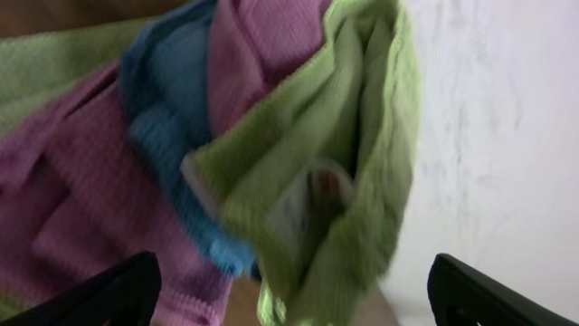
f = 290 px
- Along the approach axis only, how far from the fingertips to the purple towel seen at (266, 39)? Roughly is fine. Write numbers in words.
- thirty-seven millimetres
- Along the approach axis only, how far from the fingertips to the cloth seen at (87, 214)? Roughly is fine. Write numbers in words.
- fifteen millimetres
- How much lateral travel brings the tool tip in line with the purple towel seen at (266, 39)? Roughly is fine. Write numbers in words.
- eight millimetres to the left
- Gripper needs to go left or right to reach the cloth seen at (87, 214)?
- left
- To center the gripper's aim on the purple towel seen at (266, 39), which vertical direction in the camera picture?
- up
